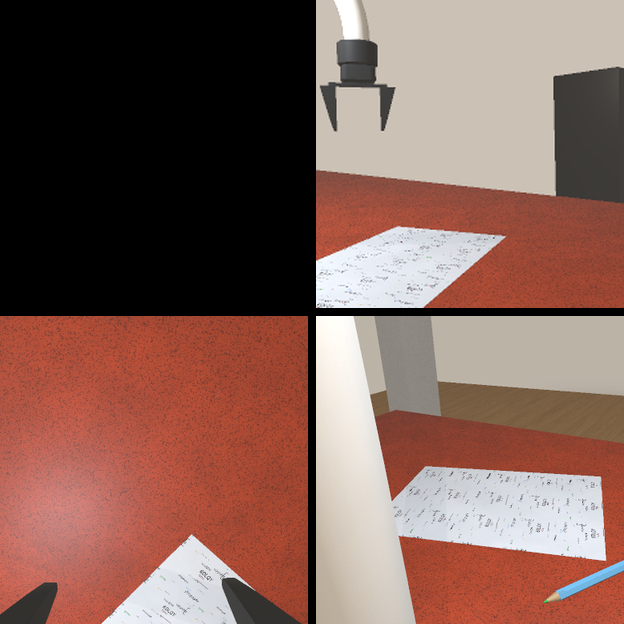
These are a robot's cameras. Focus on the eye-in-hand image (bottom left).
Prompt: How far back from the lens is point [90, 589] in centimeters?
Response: About 31.7 cm.

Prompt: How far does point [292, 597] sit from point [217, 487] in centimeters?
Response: About 17.0 cm.

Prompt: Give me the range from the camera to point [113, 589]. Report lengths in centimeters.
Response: About 31.8 cm.

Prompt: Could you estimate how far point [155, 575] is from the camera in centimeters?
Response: About 31.7 cm.

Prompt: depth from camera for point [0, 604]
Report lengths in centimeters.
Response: About 31.6 cm.

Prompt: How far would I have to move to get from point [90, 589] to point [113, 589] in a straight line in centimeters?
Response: About 2.7 cm.

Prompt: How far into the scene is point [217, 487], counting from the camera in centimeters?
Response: About 30.3 cm.

